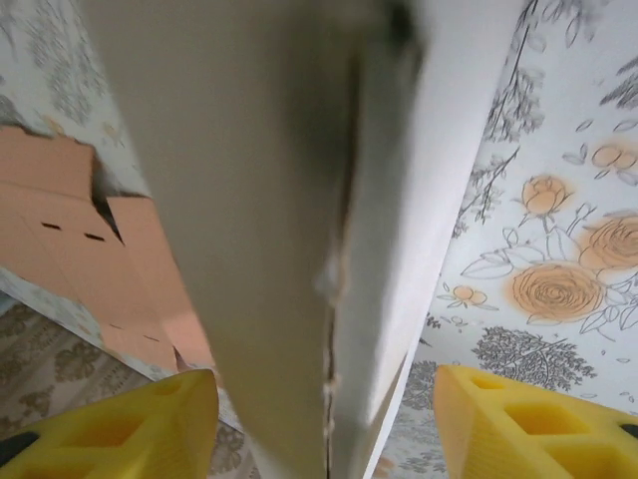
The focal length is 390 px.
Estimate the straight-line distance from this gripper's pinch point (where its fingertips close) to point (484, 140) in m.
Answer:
0.117

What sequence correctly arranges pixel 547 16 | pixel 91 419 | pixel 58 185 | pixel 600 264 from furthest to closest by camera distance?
pixel 58 185
pixel 600 264
pixel 547 16
pixel 91 419

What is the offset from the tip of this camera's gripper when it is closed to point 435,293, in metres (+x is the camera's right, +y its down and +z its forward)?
(0.064, -0.004, 0.130)

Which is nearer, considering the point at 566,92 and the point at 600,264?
the point at 566,92

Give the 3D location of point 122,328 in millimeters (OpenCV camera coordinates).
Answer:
(-216, 97, 418)

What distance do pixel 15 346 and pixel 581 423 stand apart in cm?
79.7

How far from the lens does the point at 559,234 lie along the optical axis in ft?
0.554

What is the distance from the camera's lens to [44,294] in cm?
52.5

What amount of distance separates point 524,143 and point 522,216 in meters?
0.035

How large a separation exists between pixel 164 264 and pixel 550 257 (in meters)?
0.274

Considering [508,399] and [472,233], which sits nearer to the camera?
[508,399]

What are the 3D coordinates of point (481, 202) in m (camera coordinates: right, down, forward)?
(0.072, -0.017, 0.174)

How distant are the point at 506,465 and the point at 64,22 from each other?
0.871ft

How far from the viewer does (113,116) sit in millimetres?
236

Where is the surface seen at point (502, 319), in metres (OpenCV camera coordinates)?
(0.101, 0.045, 0.215)

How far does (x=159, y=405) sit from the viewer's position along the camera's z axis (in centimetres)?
7.3

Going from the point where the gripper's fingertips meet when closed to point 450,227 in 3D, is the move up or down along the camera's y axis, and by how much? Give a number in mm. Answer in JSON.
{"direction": "up", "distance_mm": 41}

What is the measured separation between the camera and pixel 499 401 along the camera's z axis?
2.82 inches

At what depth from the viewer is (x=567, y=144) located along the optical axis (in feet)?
0.474

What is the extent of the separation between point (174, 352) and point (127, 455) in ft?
1.270

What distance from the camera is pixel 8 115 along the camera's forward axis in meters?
0.280

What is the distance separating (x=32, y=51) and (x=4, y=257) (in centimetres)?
34.9

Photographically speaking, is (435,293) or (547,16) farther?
(435,293)

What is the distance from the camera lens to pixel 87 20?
0.197 m

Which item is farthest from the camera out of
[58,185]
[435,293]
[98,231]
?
[98,231]

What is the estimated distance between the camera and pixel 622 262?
0.543 feet

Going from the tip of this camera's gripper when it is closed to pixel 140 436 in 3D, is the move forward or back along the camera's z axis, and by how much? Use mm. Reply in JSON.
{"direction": "back", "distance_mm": 30}
